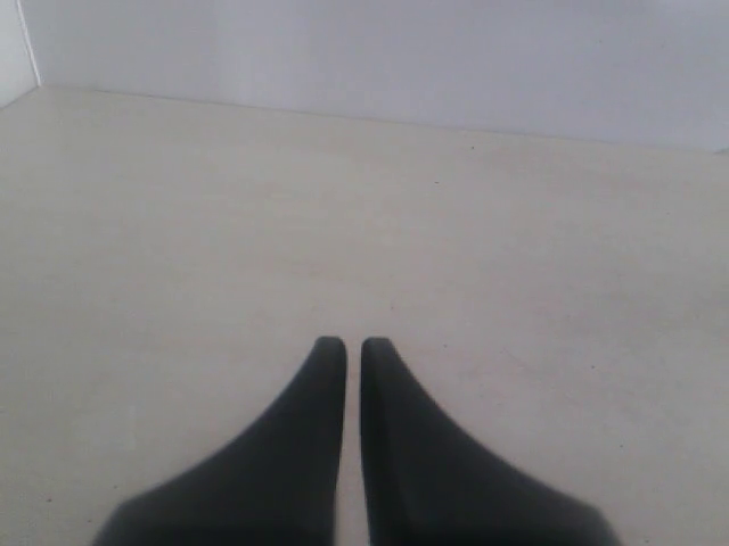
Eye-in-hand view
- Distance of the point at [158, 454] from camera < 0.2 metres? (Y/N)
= N.
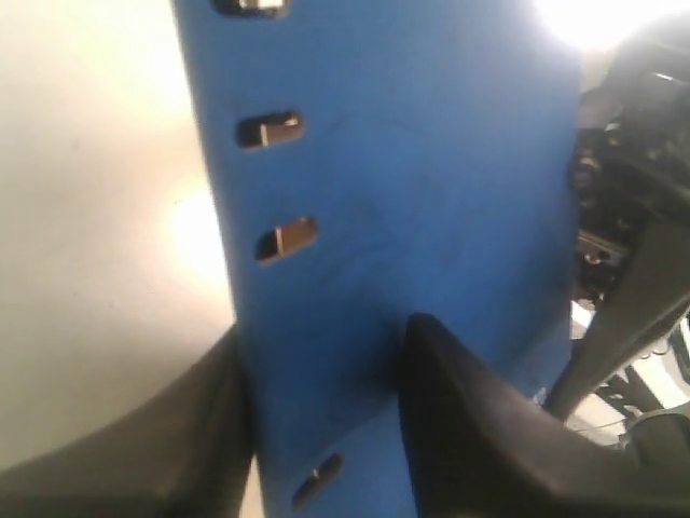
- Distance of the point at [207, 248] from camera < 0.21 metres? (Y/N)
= N.
